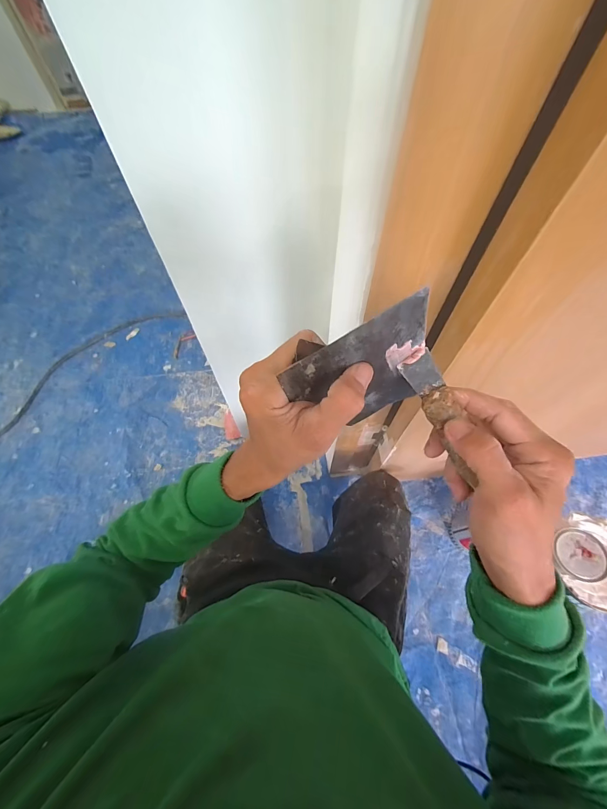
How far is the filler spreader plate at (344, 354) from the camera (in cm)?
22.4
